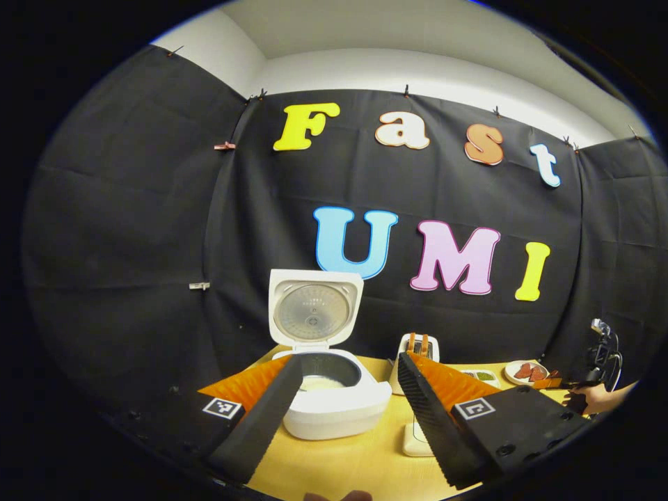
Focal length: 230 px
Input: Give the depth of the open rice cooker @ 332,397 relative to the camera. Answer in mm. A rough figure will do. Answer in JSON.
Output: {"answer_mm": 334}
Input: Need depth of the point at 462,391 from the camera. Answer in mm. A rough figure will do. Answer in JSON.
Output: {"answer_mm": 76}
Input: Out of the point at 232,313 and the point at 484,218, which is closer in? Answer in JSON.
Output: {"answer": "point at 484,218"}
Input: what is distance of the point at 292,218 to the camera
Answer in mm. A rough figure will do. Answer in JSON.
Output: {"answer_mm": 880}
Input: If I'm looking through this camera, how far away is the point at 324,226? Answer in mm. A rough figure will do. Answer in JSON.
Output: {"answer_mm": 852}
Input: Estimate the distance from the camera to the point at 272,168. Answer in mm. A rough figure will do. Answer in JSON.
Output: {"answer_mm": 883}
